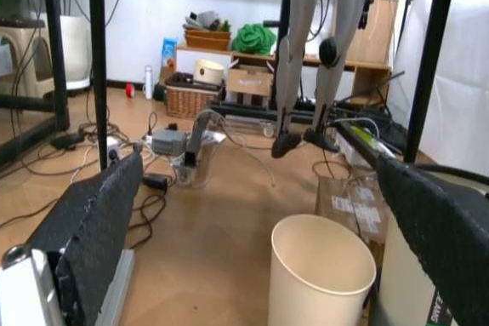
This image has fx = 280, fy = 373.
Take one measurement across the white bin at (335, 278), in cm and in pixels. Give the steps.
Actual size ≈ 21.4 cm
Edge pixels: (270, 276), (373, 280)
Apparent size = √((373 - 270)² + (280 - 276)²) = 103 px
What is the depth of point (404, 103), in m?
2.069
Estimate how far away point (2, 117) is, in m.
1.819
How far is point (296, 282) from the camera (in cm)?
54.3
